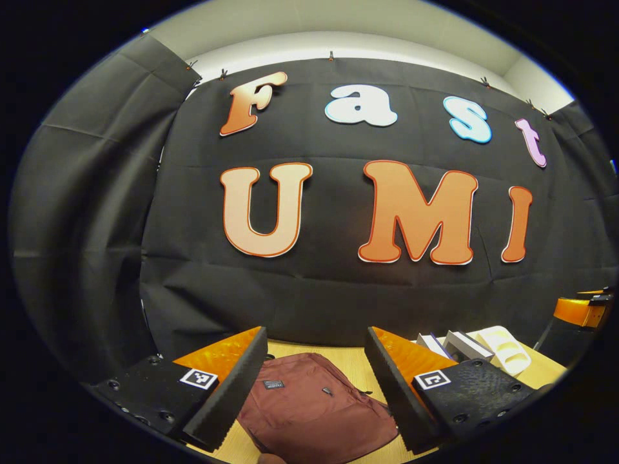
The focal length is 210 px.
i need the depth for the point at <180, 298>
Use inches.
24.6 inches.

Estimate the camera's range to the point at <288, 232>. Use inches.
22.6 inches.

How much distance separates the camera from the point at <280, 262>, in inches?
22.9 inches.

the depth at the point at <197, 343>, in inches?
24.3 inches.

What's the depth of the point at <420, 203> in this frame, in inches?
20.2 inches.

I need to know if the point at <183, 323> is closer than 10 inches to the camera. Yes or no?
No.

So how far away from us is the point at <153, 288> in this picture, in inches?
23.0 inches.

